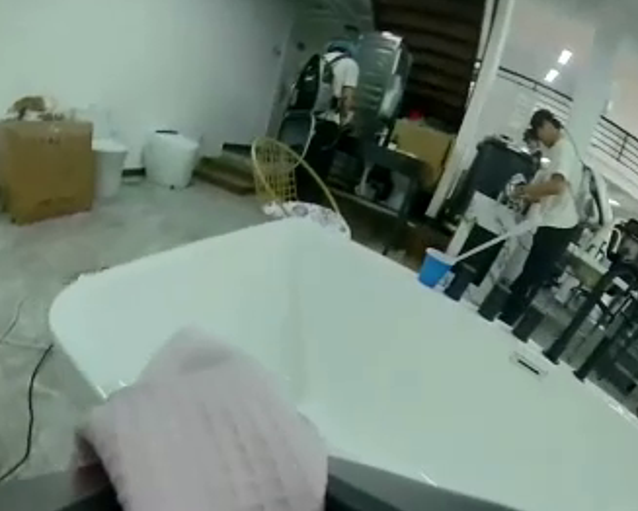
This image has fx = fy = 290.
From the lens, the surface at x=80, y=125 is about 5 feet away.
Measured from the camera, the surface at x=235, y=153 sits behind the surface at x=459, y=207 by 3 feet.
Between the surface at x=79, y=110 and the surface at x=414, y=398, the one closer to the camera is the surface at x=414, y=398.
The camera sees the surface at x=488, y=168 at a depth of 9 feet.
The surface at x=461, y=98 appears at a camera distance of 12 feet.
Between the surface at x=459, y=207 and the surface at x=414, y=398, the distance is 8 feet.
